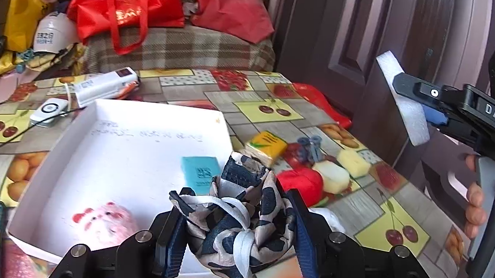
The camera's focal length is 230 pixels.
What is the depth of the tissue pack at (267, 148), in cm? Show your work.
Actual size: about 5.5 cm
Opposite edges: (251, 139), (280, 156)
Size in pixels = sqrt((280 - 251)^2 + (156 - 139)^2) = 34 px
Depth = focal length * actual size / size in pixels = 230 * 5.5 / 34 = 37.2 cm
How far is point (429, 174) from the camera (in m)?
0.542
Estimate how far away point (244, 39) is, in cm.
77.8
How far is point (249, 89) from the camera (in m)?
0.641
